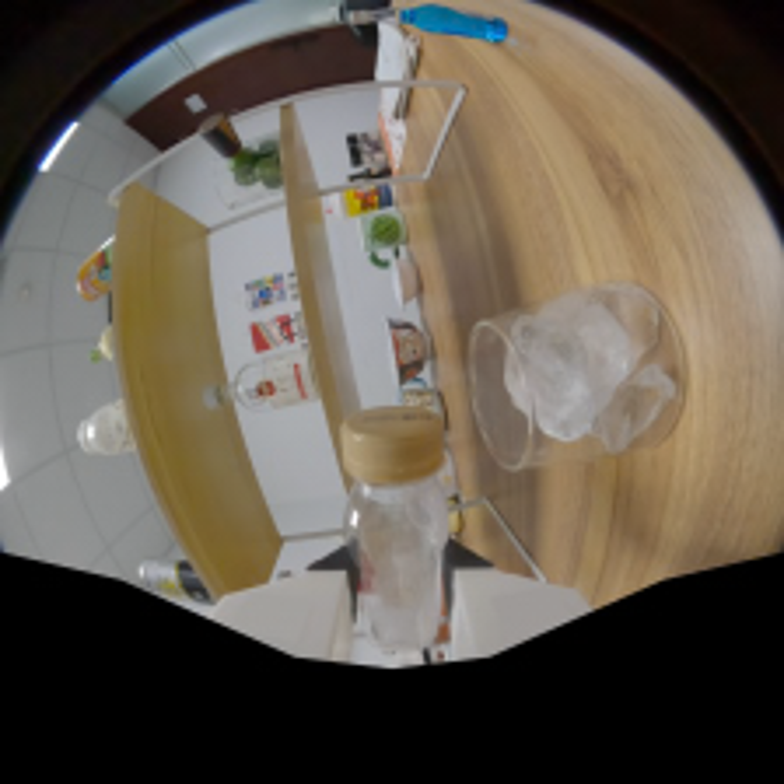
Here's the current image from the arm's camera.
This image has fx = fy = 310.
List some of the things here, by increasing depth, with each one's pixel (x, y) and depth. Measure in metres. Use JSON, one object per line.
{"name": "clear plastic cup", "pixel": [589, 372], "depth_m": 0.088}
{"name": "green potted plant", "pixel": [260, 162], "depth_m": 0.157}
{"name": "wooden shelf", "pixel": [309, 246], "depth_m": 0.177}
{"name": "clear glass bottle", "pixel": [288, 379], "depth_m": 0.196}
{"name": "wooden shelf", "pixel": [194, 456], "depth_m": 0.253}
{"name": "yellow and red package", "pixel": [358, 201], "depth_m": 0.556}

